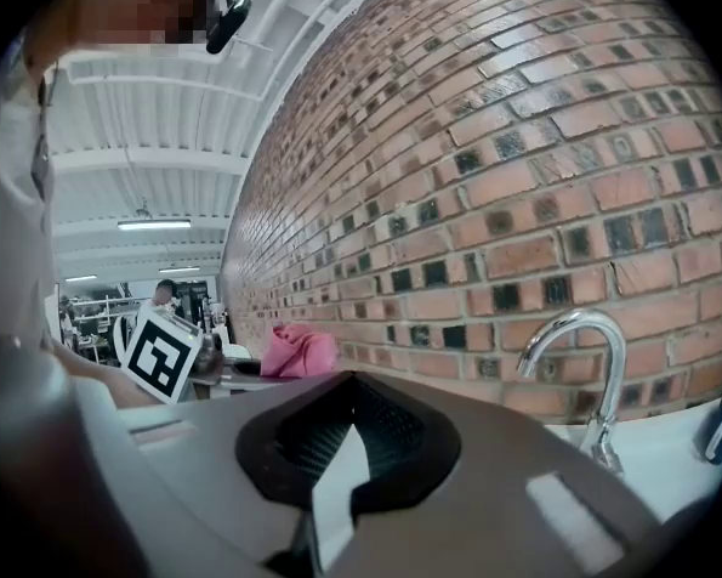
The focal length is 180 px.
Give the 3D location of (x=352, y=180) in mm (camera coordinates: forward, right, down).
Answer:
(462, -22, -301)

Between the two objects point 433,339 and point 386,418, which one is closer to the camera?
point 386,418

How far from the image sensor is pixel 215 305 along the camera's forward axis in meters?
3.380

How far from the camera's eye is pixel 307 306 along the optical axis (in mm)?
710

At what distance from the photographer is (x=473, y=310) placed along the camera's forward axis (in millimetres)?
291

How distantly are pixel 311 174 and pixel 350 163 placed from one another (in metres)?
0.228

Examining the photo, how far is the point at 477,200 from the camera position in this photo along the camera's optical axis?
26.3 centimetres

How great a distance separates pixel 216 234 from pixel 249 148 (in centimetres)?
246.9

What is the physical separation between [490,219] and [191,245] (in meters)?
4.915

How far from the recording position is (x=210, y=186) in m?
2.078

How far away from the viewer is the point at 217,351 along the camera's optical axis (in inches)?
6.99

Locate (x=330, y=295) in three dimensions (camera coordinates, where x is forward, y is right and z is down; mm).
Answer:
(585, -98, 22)

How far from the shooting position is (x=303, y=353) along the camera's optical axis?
198mm

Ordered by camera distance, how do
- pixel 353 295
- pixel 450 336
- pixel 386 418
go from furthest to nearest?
pixel 353 295 → pixel 450 336 → pixel 386 418

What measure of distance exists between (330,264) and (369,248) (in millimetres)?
169

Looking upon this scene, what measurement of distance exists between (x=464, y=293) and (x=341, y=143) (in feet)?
1.790

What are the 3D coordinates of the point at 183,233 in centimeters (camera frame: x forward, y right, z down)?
(274.4, -362.4, -111.8)

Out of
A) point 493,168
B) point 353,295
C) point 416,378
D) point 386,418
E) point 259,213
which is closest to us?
point 386,418

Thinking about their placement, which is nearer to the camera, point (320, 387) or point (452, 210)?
point (320, 387)

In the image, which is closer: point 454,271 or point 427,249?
point 454,271

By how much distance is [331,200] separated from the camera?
21.08 inches

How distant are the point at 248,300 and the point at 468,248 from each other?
1.847 meters

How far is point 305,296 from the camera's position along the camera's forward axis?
0.716 metres
